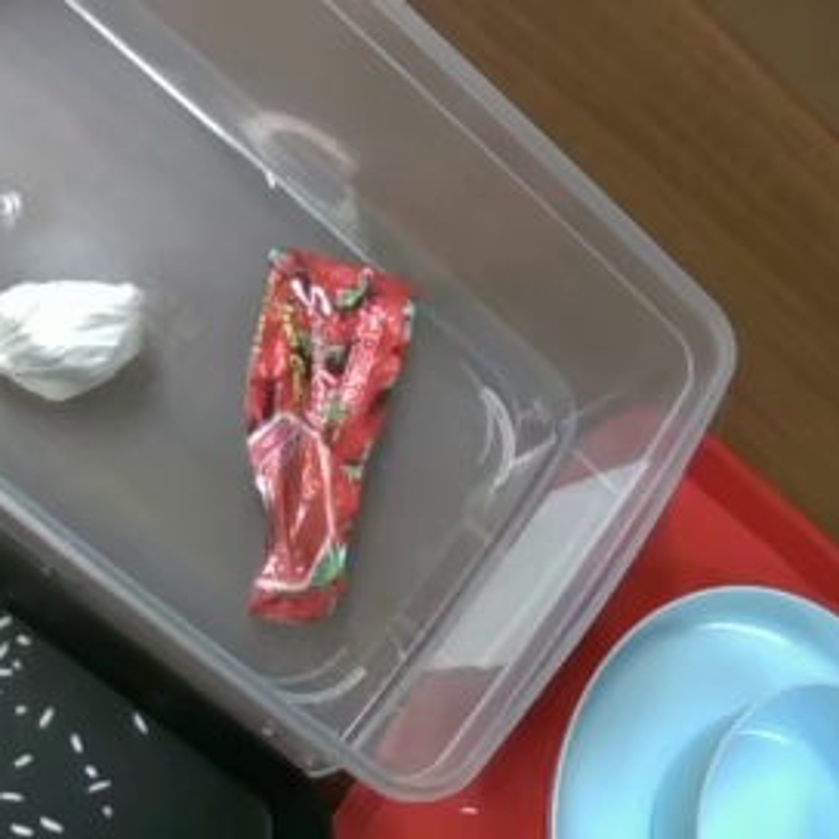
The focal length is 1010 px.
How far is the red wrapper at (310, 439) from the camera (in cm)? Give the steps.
Actual size: about 4.1 cm
Endpoints: (249, 427), (367, 452)
Apparent size = sqrt((367 - 249)^2 + (452 - 427)^2) = 121 px
Depth = focal length * actual size / apparent size = 1010 * 4.1 / 121 = 34.2 cm
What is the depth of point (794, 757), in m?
0.414
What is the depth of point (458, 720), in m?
0.272
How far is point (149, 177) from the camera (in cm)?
36.0
